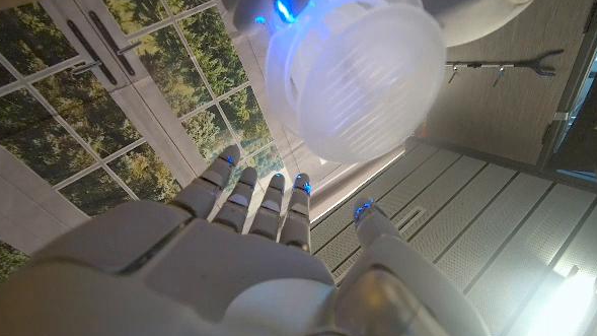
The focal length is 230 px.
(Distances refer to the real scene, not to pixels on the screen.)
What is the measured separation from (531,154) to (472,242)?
80.6cm

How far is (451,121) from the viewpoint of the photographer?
6.629 feet

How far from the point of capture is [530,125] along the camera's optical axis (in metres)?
1.580

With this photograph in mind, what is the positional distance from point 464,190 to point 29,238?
226.0 cm

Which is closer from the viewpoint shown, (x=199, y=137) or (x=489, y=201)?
(x=199, y=137)

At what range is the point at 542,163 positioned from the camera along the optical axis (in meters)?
1.612

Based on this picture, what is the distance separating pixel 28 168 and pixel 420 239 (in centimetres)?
180.5

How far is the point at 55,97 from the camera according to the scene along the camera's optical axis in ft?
1.669

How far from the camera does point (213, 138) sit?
70.5 centimetres

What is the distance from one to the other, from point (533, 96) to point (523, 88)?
0.246 feet

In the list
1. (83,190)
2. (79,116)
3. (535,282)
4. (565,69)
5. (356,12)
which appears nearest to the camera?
(356,12)

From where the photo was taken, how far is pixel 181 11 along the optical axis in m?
0.578

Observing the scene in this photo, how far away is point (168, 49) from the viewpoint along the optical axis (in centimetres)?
58.6

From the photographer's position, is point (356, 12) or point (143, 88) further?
point (143, 88)

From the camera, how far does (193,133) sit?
0.672m

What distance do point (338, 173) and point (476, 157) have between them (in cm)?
161.7

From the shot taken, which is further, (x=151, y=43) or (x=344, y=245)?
(x=344, y=245)

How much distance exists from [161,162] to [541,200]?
2.201 meters

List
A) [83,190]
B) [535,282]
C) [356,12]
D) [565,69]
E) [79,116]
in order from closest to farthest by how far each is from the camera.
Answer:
[356,12]
[79,116]
[83,190]
[535,282]
[565,69]

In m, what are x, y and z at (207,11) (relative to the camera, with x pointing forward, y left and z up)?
(0.605, 0.235, 0.369)

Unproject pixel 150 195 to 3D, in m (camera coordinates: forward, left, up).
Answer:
(0.668, 0.440, -0.077)

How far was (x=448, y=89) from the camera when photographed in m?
1.936

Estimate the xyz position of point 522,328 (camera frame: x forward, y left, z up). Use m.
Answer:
(1.037, -1.053, -0.698)
